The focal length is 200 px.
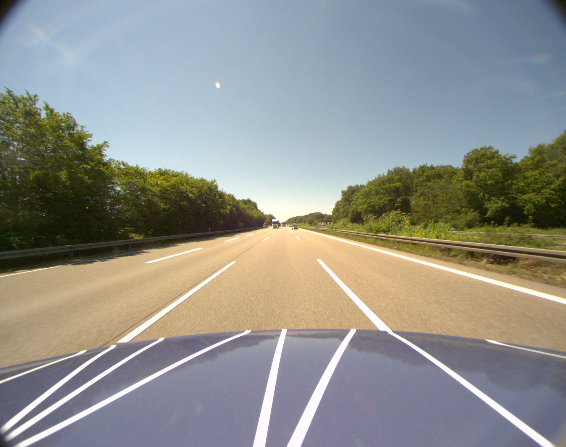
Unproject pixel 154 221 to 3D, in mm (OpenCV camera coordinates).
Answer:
(-13355, -226, 21253)

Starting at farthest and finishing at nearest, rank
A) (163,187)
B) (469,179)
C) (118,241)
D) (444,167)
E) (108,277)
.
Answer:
1. (444,167)
2. (469,179)
3. (163,187)
4. (118,241)
5. (108,277)

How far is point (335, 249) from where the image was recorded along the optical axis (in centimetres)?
1217

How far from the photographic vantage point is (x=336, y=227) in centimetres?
2654

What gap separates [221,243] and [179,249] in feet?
15.5

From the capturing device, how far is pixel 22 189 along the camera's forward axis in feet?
36.3

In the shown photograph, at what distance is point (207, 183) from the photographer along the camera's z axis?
31.5 metres

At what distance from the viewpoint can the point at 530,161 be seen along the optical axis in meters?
36.4

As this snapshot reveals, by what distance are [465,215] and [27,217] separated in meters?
53.2

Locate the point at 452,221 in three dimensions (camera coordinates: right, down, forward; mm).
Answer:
(31721, -423, 37969)

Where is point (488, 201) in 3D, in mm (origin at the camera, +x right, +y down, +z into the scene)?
(36882, -3899, 36474)

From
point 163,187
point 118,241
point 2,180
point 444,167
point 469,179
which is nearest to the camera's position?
point 2,180

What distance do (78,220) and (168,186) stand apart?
9.10 meters

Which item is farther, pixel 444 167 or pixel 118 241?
pixel 444 167

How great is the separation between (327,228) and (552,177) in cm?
3920

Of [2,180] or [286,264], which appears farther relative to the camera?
[2,180]

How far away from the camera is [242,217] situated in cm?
6381

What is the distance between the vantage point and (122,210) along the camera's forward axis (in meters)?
16.7

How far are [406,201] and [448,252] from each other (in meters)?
57.2

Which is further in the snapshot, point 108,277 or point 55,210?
point 55,210

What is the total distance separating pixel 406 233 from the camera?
1155cm

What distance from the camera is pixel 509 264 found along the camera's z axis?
7.13 m

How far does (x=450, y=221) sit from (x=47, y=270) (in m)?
51.2
